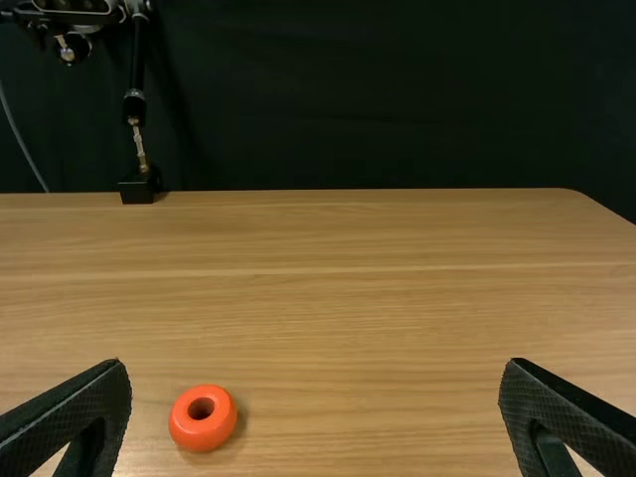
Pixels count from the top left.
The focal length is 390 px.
The surface at (x=68, y=168) closer than the surface at (x=21, y=343)?
[1] Yes
[2] No
2
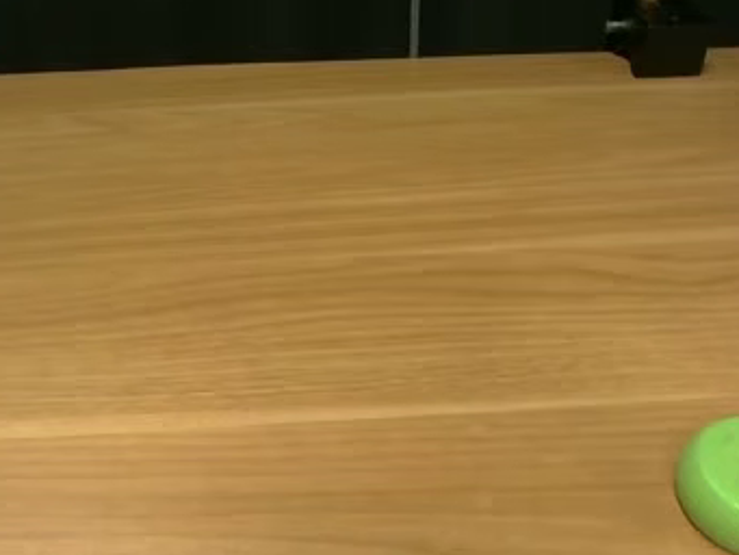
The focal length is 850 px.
The surface at (x=549, y=493) closer than the surface at (x=167, y=274)?
[1] Yes
[2] No
1
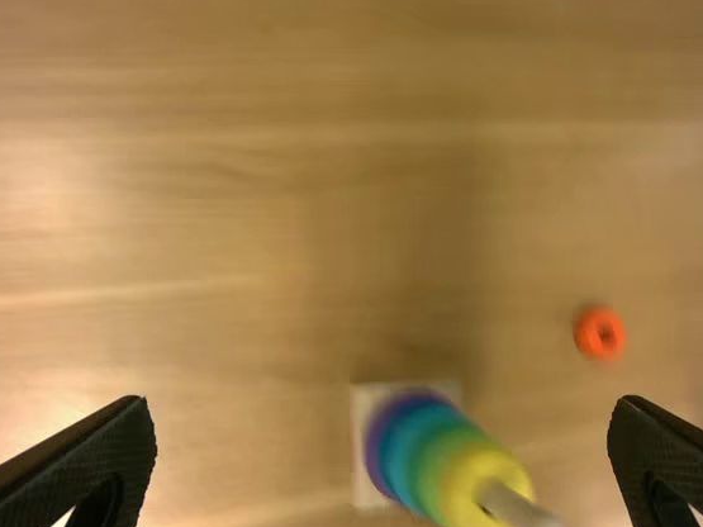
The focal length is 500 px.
The surface at (x=693, y=298) closer than the surface at (x=359, y=442)?
[1] No
[2] Yes
1
